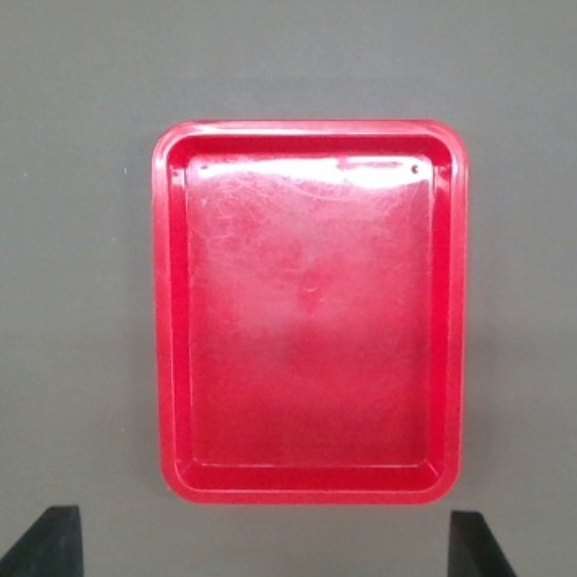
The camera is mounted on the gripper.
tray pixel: (311, 311)
